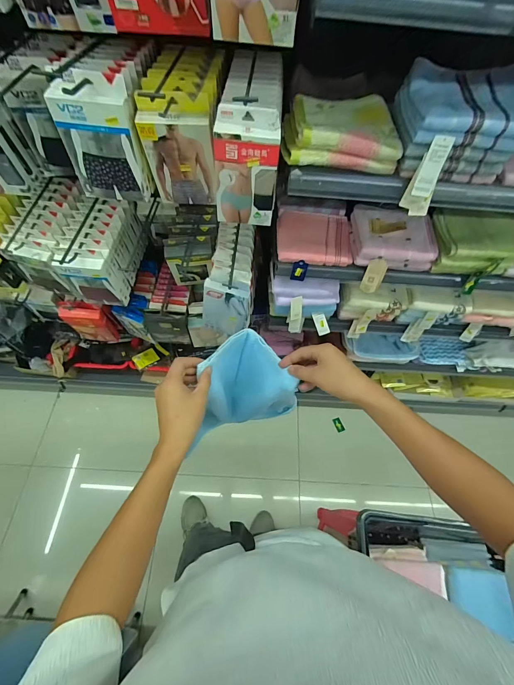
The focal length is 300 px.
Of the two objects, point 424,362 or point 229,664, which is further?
point 424,362

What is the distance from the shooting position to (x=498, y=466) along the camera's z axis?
5.888ft

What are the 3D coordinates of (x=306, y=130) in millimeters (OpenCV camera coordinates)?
(83, -355, 509)

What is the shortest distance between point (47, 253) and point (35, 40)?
44.2 centimetres

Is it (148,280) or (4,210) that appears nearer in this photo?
(4,210)

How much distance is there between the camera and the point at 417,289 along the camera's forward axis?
0.894 metres

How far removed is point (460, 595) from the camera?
74.5 centimetres

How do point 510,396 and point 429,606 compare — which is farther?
point 510,396

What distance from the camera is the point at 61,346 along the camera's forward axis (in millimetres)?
1453

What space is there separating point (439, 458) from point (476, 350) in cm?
113.7

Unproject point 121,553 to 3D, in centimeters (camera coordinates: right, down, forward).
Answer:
(-15.3, 23.8, 34.3)

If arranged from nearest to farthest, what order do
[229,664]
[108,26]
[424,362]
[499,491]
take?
[229,664] → [499,491] → [108,26] → [424,362]

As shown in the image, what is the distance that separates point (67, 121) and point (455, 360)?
148.5 cm

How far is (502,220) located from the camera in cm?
75.2

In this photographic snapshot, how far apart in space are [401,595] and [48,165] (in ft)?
3.335

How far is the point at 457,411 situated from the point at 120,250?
1.820 meters

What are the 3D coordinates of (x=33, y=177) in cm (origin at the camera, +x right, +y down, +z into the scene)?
(-53.1, -39.1, 72.2)

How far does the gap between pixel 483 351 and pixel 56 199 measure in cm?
163.5

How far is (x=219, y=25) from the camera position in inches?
16.25

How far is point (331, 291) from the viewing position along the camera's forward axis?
888 millimetres

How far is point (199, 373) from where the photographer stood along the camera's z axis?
465 millimetres

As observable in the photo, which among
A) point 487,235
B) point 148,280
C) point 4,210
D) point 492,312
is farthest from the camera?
point 148,280

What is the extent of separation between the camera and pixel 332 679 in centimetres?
22.7
